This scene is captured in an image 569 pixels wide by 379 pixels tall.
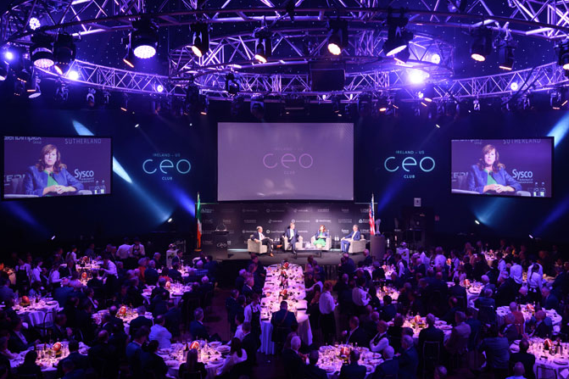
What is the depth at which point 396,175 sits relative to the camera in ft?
65.4

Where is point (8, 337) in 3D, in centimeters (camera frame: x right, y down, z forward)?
(-418, 223, 787)

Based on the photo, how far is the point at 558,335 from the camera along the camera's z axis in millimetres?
8449

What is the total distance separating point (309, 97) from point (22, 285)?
11.6 meters

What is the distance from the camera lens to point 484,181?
17.6 metres

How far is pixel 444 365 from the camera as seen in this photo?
9.12 m

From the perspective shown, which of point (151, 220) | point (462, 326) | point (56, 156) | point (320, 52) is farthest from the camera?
point (151, 220)

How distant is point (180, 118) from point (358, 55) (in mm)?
9359

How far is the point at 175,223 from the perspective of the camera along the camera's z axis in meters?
19.5

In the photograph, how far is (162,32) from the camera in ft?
50.2

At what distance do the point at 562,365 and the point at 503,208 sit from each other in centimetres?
1093

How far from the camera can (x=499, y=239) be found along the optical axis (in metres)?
17.3

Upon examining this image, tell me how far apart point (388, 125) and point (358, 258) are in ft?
18.2

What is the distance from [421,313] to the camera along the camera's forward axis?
10476 mm

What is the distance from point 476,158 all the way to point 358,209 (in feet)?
15.6

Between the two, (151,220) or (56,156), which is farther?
(151,220)

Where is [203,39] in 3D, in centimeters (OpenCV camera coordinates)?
(-128, -240, 815)

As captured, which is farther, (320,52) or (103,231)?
(103,231)

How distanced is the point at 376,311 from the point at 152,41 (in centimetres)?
608

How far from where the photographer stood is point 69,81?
561 inches

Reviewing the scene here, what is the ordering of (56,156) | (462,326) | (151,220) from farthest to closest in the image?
(151,220) → (56,156) → (462,326)

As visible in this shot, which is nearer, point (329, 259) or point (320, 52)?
point (320, 52)

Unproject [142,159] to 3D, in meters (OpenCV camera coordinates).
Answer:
(-5.22, -1.10, 18.96)
